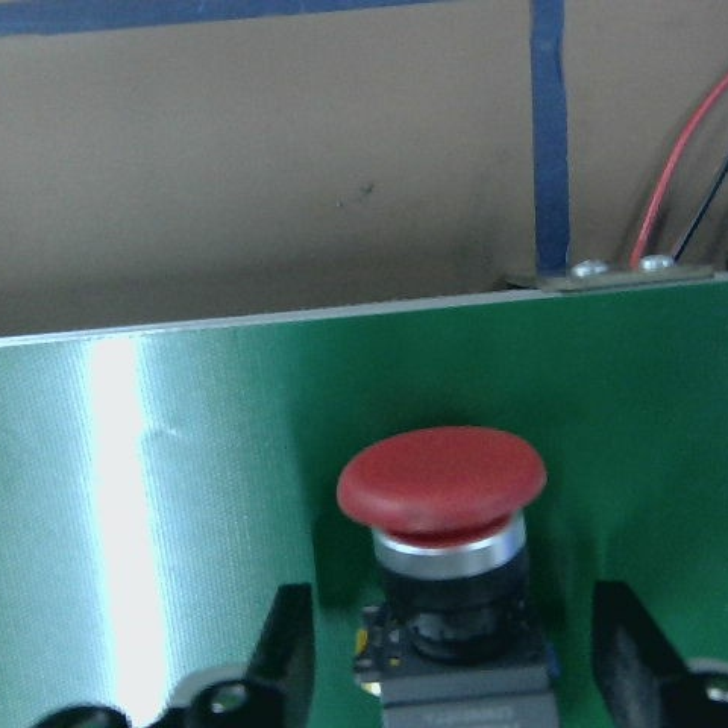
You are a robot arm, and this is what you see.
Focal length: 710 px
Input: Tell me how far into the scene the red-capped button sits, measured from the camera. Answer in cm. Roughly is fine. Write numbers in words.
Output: thirteen centimetres
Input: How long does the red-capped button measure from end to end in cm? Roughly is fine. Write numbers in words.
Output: four centimetres
